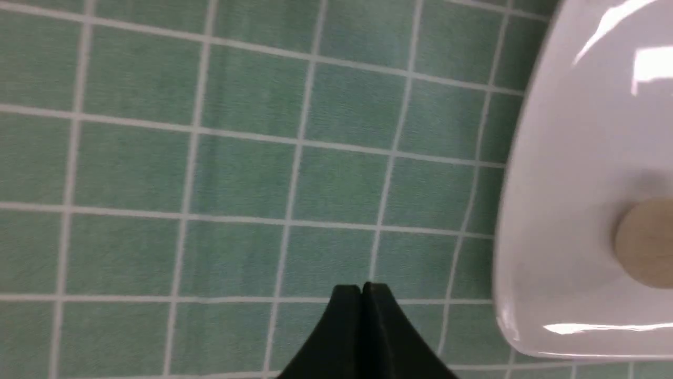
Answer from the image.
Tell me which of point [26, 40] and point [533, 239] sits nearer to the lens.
Point [26, 40].
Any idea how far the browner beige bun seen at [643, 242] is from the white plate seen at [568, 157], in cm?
Around 6.3 cm.
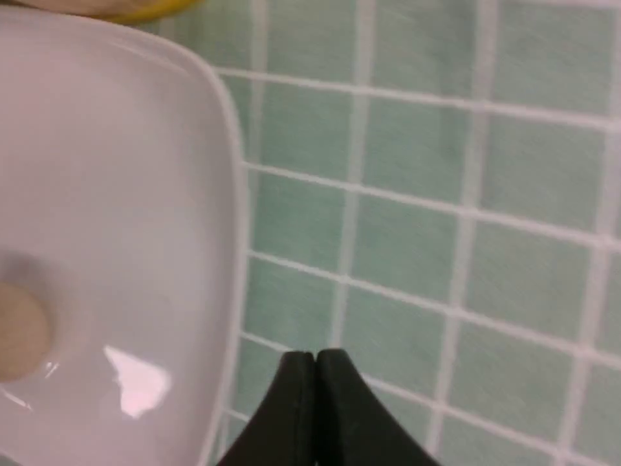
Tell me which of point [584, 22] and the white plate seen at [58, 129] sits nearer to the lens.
Point [584, 22].
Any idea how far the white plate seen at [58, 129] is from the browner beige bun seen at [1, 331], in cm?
Around 11.0 cm.
